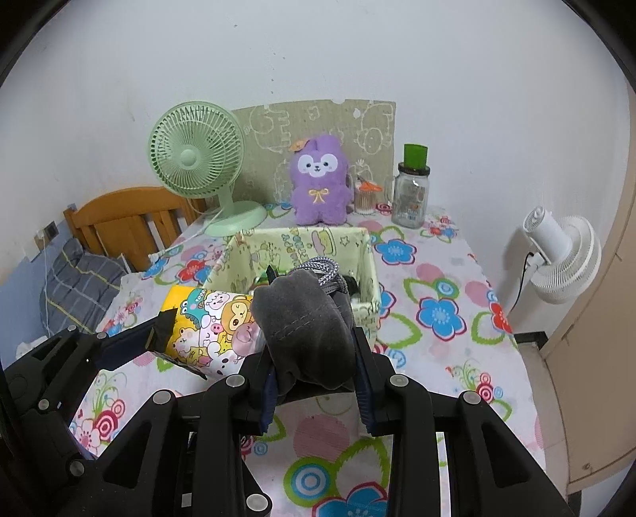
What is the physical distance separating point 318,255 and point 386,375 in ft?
0.96

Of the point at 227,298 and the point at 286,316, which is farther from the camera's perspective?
the point at 227,298

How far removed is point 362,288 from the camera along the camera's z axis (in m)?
0.30

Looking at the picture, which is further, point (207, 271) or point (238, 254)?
point (207, 271)

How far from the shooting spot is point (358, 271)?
1.134 feet

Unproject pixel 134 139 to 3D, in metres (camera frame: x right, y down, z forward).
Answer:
(-0.609, -0.445, 0.561)

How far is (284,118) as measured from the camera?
53.2 centimetres

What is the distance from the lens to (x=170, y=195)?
0.66 metres

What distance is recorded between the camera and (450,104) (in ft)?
1.44

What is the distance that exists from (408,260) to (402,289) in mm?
83

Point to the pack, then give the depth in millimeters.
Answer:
[215,322], 124 millimeters

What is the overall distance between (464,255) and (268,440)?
474mm

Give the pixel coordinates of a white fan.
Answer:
(557, 255)

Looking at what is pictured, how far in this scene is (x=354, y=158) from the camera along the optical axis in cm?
57.9

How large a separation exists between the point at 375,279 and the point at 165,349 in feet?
0.68

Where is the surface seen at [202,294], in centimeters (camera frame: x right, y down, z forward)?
(-6.8, 1.3, 13.6)

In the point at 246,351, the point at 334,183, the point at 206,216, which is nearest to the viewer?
the point at 246,351

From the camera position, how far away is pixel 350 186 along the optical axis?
0.57 metres

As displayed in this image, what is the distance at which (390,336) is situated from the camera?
31.1 centimetres

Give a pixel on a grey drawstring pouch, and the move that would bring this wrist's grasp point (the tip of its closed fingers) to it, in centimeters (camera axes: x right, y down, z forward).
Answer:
(306,322), offset (-0.5, -1.8, -3.8)
